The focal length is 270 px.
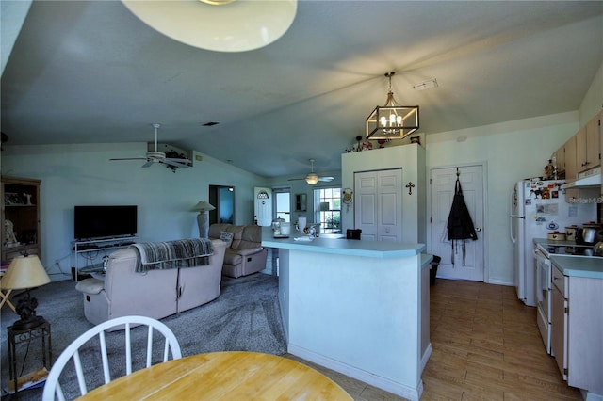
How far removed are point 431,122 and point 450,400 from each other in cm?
401

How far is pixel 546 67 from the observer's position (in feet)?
9.71

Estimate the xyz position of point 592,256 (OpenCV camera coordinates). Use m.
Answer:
(2.41, 0.47, 2.26)

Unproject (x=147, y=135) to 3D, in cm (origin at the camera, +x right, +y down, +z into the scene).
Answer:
(-296, -126, 525)

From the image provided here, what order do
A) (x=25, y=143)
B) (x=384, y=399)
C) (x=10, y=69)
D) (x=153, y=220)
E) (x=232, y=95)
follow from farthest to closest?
1. (x=153, y=220)
2. (x=25, y=143)
3. (x=232, y=95)
4. (x=10, y=69)
5. (x=384, y=399)

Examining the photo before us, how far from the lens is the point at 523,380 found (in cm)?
206

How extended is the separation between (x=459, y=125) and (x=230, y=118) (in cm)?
385

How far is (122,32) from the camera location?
6.31 ft

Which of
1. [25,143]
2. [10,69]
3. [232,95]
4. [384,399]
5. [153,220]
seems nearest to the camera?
[384,399]

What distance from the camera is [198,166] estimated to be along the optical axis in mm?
7422

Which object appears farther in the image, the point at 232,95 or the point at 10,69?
the point at 232,95

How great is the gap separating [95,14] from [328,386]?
2399 mm

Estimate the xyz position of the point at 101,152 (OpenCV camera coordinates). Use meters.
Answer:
(-4.10, -0.99, 5.59)

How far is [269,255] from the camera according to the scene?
674 centimetres

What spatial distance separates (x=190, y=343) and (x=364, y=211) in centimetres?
352

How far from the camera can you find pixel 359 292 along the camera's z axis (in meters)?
2.05

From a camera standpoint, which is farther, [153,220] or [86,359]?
[153,220]

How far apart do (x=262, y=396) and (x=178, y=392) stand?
0.92 feet

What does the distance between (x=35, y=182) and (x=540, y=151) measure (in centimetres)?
803

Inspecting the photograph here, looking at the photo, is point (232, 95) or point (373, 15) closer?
point (373, 15)

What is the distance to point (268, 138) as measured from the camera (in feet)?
19.8

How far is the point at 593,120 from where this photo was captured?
241 centimetres

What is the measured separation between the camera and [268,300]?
3.76 metres
